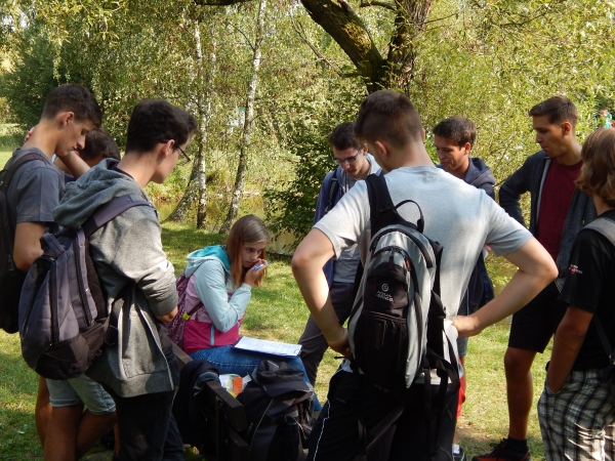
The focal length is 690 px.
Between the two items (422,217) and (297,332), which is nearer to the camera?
(422,217)

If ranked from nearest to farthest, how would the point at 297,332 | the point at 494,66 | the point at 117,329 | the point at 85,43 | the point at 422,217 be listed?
1. the point at 422,217
2. the point at 117,329
3. the point at 297,332
4. the point at 494,66
5. the point at 85,43

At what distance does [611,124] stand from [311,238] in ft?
26.5

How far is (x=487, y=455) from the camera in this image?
4.20 m

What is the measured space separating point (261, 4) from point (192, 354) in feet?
35.5

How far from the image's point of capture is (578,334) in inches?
112

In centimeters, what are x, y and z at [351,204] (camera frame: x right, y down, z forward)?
(15, -9, 242)

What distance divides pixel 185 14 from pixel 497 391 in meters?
7.87

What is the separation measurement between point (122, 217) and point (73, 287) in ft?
1.07

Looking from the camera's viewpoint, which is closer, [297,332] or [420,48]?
[297,332]

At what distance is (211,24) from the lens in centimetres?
1250

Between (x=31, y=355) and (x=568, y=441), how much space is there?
227 centimetres

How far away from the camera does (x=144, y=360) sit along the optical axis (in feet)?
9.28

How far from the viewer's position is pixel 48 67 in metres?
22.5

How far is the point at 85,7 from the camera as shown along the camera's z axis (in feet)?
27.3

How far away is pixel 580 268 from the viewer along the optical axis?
2787 mm

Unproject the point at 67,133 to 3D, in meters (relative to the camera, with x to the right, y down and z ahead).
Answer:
(-1.25, -0.51, 3.59)

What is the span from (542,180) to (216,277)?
2034 mm

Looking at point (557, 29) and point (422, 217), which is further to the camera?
point (557, 29)

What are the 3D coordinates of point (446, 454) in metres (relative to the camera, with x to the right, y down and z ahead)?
(0.50, 0.81, 2.48)

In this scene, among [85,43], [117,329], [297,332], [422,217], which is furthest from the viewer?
[85,43]

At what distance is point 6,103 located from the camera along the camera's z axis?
87.9 feet

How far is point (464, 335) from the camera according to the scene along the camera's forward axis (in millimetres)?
2633
